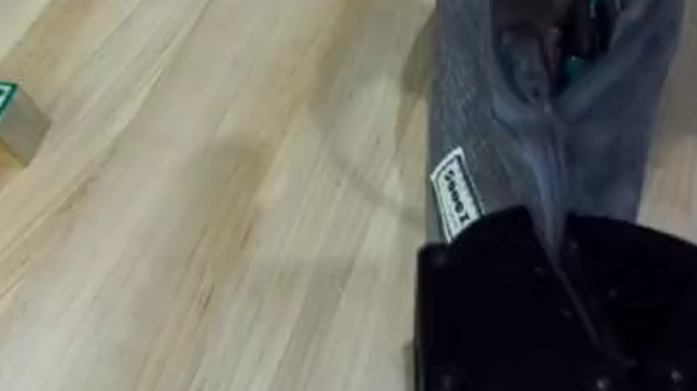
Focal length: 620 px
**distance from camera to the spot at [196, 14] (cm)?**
36.1 cm

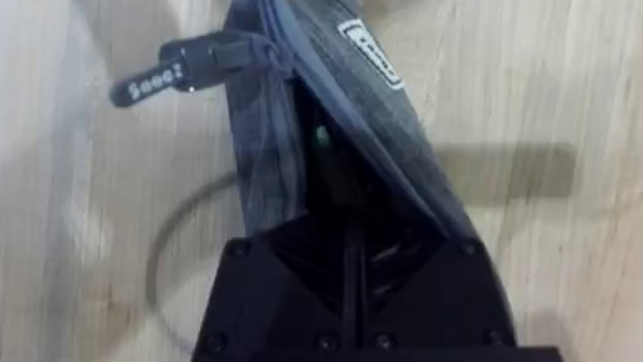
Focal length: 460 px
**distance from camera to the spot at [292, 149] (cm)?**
18.1 cm

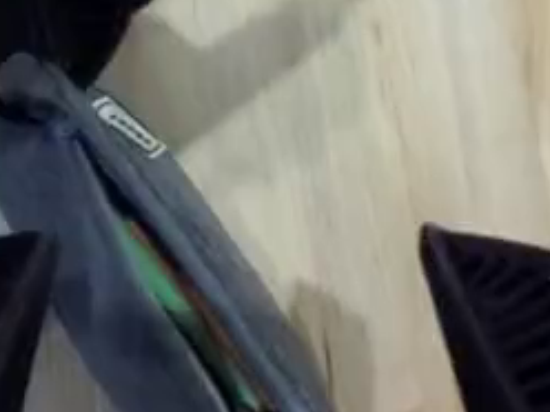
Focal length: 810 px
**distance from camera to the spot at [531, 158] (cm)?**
44.9 cm

